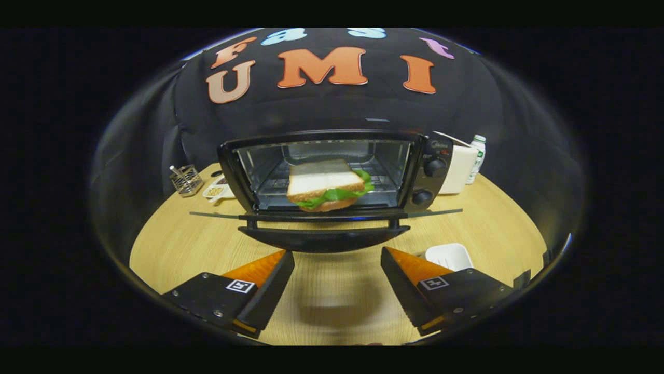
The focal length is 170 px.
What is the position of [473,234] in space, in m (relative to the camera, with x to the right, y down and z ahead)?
(0.283, 0.095, 0.254)

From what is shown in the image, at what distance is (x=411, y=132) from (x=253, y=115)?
762 mm

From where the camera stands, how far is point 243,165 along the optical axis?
0.809 feet

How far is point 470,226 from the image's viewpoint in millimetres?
272

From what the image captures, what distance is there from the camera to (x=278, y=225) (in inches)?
12.07

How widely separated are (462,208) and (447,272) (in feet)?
1.082

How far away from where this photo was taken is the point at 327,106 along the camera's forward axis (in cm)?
64.1

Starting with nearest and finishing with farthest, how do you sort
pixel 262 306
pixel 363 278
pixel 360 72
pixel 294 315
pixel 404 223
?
pixel 262 306
pixel 294 315
pixel 363 278
pixel 404 223
pixel 360 72

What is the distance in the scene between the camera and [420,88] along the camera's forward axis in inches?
21.17

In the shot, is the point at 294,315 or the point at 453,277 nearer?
the point at 453,277

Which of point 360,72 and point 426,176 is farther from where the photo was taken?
point 360,72

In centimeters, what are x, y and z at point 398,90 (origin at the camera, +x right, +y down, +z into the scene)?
(26.9, -51.2, 56.3)

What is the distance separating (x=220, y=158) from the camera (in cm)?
21.2

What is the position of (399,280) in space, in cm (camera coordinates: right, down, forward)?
(4.4, 7.0, 9.9)

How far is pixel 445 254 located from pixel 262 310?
25.5 cm

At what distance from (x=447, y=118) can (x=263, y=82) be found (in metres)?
0.886

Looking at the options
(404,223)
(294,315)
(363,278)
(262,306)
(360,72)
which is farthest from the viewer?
(360,72)

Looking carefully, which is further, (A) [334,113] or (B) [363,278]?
(A) [334,113]

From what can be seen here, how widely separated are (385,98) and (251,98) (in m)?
0.609

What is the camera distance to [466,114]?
0.567m

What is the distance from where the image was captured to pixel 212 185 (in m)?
0.440

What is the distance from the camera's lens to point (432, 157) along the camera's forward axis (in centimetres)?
21.3

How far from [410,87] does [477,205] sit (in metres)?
0.610
